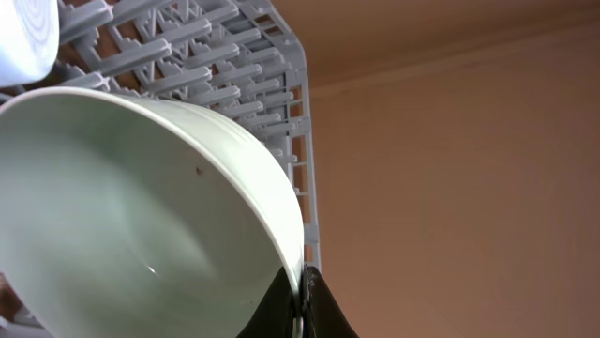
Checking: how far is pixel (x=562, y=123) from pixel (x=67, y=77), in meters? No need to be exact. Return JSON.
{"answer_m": 0.74}
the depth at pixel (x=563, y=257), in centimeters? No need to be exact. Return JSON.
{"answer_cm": 52}
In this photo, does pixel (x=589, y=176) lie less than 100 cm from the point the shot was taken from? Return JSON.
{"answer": true}
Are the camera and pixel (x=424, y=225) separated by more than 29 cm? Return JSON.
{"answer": true}
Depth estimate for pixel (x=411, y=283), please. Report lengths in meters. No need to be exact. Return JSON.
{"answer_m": 0.61}
